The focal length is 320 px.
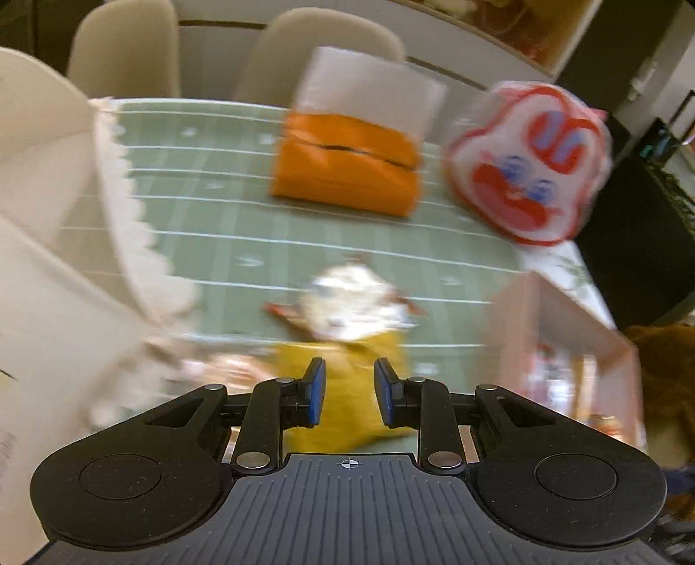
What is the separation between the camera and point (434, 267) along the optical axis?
32.4cm

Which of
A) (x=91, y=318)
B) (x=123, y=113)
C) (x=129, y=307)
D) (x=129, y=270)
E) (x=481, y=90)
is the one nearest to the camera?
(x=91, y=318)

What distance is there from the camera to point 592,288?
39.5 centimetres

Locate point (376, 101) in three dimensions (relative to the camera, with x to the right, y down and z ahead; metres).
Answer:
(0.030, -0.178, 0.274)

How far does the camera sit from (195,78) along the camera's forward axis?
0.84 meters

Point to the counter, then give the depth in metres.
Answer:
(243,226), 0.285 metres

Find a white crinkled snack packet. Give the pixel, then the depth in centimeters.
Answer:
(352, 304), 25.0 centimeters

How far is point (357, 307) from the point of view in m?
0.25

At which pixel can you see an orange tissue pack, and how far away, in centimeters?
(348, 169), 29.2 centimeters

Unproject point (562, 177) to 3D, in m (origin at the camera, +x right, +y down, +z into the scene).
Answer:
(0.259, -0.133, 0.310)

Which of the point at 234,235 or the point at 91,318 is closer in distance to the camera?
the point at 91,318

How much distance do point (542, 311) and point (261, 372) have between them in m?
0.27

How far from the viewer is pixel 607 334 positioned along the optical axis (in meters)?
0.27

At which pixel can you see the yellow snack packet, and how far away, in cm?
(344, 391), 19.2 cm

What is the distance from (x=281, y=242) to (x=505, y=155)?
0.27 metres

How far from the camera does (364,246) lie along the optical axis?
312 millimetres

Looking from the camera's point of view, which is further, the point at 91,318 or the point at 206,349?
the point at 206,349

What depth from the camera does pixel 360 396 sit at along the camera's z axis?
0.636 ft

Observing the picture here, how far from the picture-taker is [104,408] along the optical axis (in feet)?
0.54

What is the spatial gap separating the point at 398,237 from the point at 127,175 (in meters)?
0.30

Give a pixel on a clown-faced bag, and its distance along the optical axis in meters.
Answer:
(530,161), 0.314 meters

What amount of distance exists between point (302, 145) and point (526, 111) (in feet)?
0.82
